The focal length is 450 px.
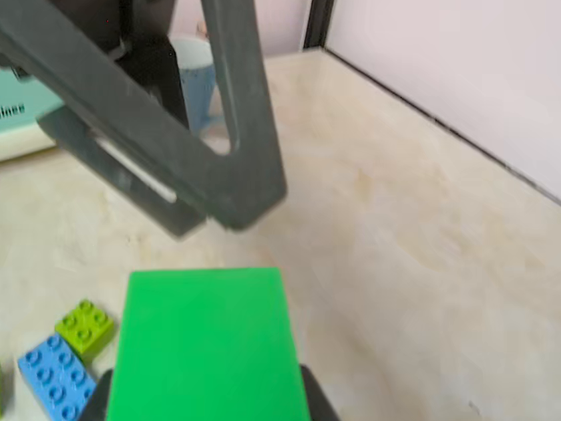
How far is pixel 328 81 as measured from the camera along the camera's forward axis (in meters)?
0.730

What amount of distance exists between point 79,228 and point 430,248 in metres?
0.350

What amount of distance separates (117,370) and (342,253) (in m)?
0.394

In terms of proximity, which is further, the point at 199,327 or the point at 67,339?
the point at 67,339

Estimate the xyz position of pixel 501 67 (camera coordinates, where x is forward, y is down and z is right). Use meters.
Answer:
(0.627, -0.180, 0.285)

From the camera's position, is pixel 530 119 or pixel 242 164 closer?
pixel 242 164

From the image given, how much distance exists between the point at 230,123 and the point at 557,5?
60.6cm

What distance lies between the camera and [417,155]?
61.3 centimetres

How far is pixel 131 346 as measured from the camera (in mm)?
82

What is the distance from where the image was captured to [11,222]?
1.341 feet

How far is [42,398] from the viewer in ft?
0.955

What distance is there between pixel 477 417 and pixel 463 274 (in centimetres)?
13.5

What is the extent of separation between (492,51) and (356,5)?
0.251m

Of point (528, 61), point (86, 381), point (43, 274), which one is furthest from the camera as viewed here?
point (528, 61)

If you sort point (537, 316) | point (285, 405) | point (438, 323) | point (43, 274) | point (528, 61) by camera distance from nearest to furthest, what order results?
1. point (285, 405)
2. point (43, 274)
3. point (438, 323)
4. point (537, 316)
5. point (528, 61)

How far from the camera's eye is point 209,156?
94mm

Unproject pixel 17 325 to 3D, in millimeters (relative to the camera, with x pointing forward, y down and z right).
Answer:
(341, 84, -209)

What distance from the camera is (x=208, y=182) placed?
0.309 ft

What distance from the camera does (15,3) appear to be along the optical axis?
71 mm

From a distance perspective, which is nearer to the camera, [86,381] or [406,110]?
[86,381]

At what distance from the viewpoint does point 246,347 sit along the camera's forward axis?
8.5 centimetres

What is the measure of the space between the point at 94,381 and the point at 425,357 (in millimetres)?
255

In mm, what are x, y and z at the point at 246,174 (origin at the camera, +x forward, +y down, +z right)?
(97, -8, -8)
